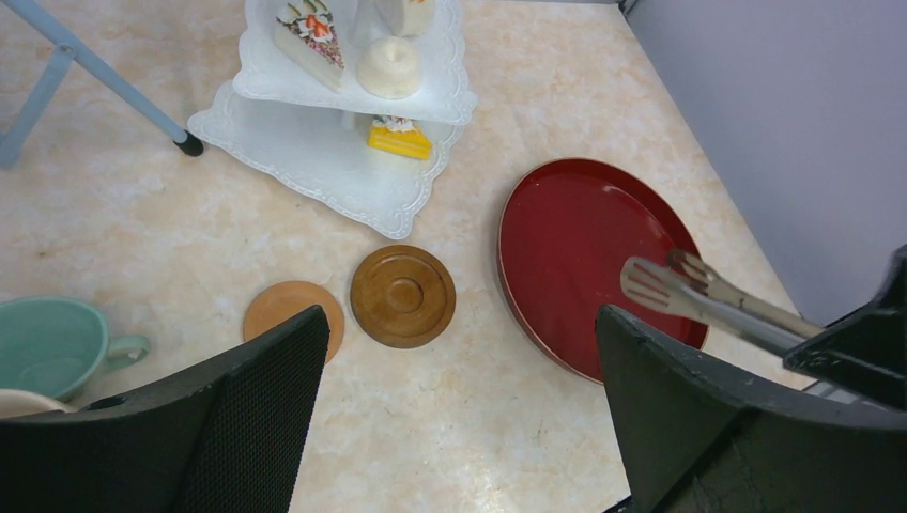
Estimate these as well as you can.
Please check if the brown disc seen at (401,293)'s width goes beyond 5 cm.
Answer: Yep
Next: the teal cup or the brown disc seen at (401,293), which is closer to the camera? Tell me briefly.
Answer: The teal cup is closer.
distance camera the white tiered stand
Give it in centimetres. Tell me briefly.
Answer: 51.0 cm.
